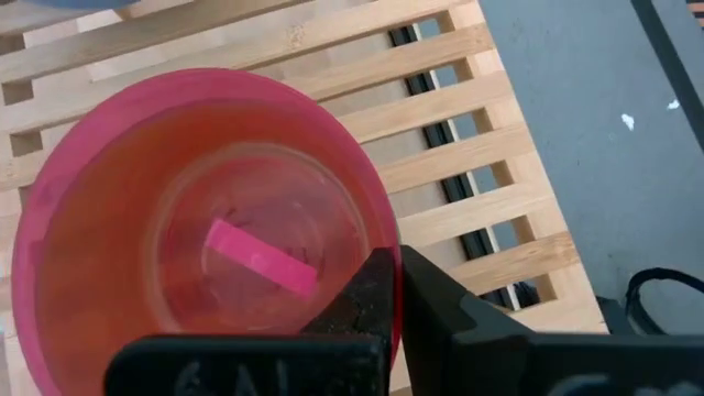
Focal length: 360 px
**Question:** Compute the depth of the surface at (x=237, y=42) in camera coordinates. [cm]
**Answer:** 17.5 cm.

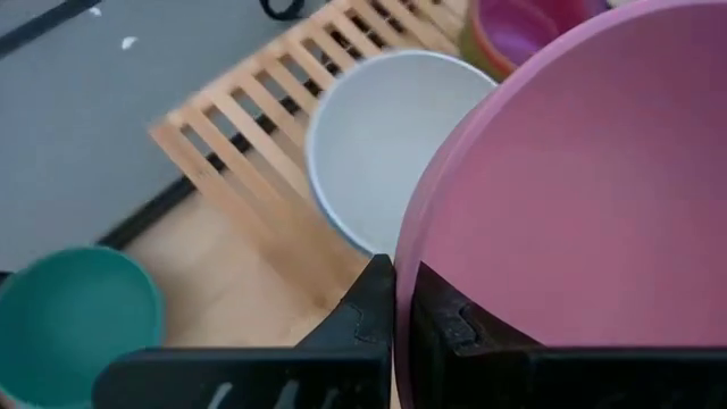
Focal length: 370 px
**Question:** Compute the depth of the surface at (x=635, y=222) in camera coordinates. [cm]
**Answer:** 13.7 cm.

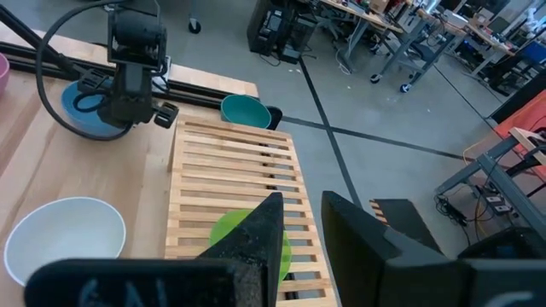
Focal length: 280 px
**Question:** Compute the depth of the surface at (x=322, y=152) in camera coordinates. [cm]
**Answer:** 231.8 cm.

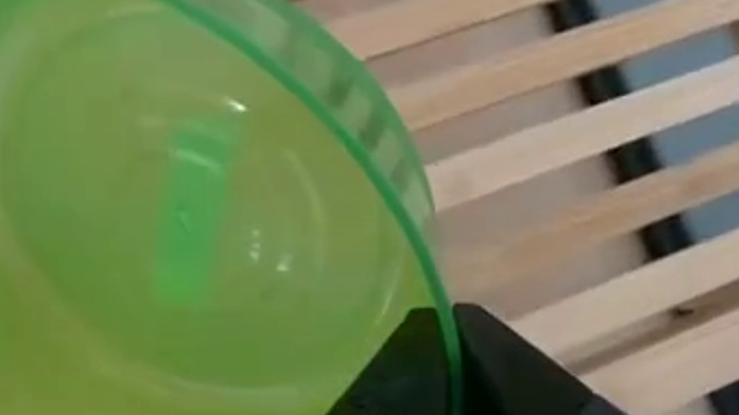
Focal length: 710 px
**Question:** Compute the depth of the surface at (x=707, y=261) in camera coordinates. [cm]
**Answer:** 22.6 cm.

